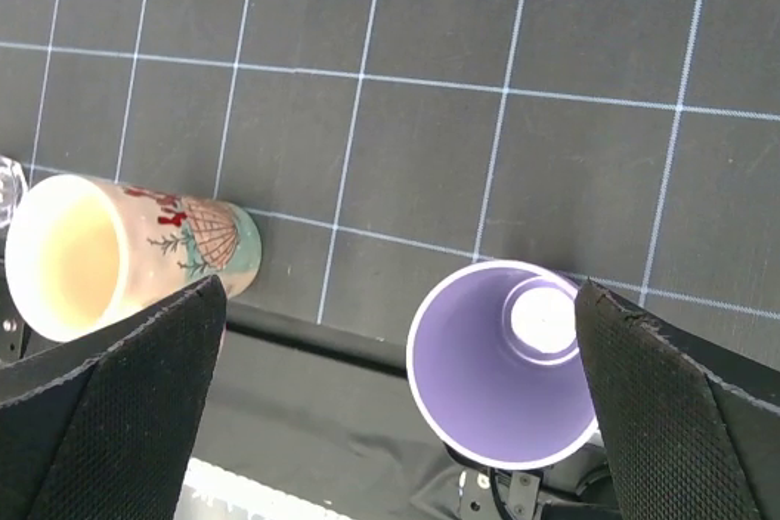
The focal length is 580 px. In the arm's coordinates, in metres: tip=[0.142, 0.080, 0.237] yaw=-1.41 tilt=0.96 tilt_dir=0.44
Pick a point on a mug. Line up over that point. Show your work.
Mug: pixel (99, 250)
Spot straight below the gripper: (493, 266)
Gap right in the image: about -0.254 m
Gap up in the image: about 0.002 m
Image right, in the arm's axes = (cos(yaw), sin(yaw)) = (cos(-1.41), sin(-1.41)) = (0.160, -0.987)
Image up, in the arm's axes = (-sin(yaw), cos(yaw)) = (0.987, 0.160)
Move = gap right * image right + gap up * image up = -0.254 * (0.160, -0.987) + 0.002 * (0.987, 0.160) = (-0.039, 0.251) m
New position = tip + move = (0.142, 0.080) + (-0.039, 0.251) = (0.103, 0.331) m
Distance to move = sqrt((-0.039)^2 + 0.251^2) = 0.254 m
Lined up before the move (within 0.02 m)? 0.254 >= 0.02, so no
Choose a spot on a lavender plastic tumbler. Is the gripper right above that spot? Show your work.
Lavender plastic tumbler: pixel (500, 387)
Spot straight below the gripper: (493, 266)
Gap right in the image: about -0.009 m
Gap up in the image: about -0.066 m
Image right, in the arm's axes = (cos(yaw), sin(yaw)) = (cos(-1.41), sin(-1.41)) = (0.160, -0.987)
Image up, in the arm's axes = (-sin(yaw), cos(yaw)) = (0.987, 0.160)
Move = gap right * image right + gap up * image up = -0.009 * (0.160, -0.987) + (-0.066) * (0.987, 0.160) = (-0.067, -0.002) m
New position = tip + move = (0.142, 0.080) + (-0.067, -0.002) = (0.075, 0.078) m
Distance to move = sqrt((-0.067)^2 + (-0.002)^2) = 0.067 m
Lined up (within 0.02 m)? 0.067 >= 0.02, so no
